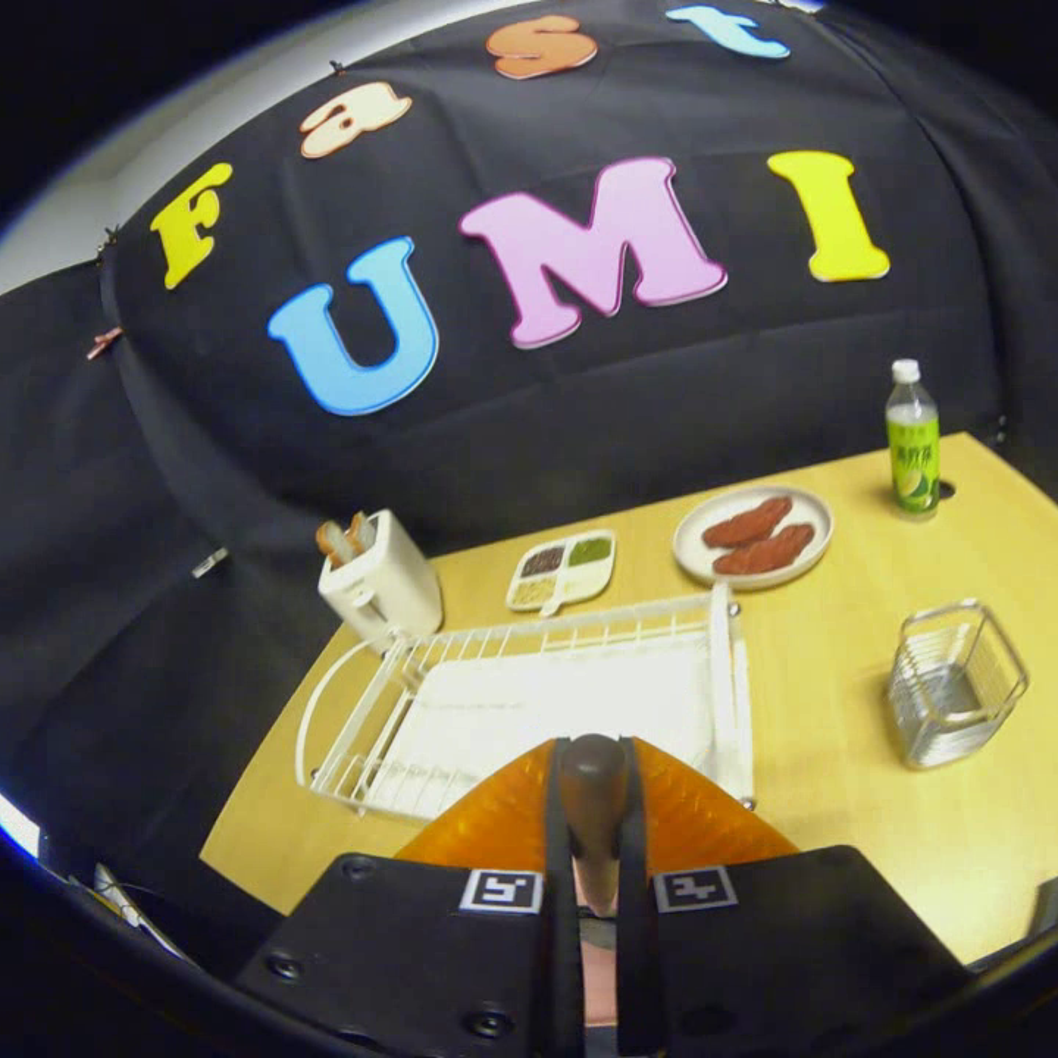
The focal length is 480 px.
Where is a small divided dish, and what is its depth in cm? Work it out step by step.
Pixel: (562, 570)
Edges: (507, 591), (614, 559)
Size in the image = √((614 - 507)² + (591 - 559)²) = 112 px
Physical size ≈ 16.2 cm
Depth = focal length × physical size / size in the image = 480 × 16.2 / 112 = 69.4 cm
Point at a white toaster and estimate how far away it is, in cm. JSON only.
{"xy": [379, 581], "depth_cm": 59.3}
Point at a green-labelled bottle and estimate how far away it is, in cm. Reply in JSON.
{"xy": [913, 441], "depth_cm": 43.5}
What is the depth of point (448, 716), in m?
0.50
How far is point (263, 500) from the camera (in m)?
0.86
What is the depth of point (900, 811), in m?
0.23
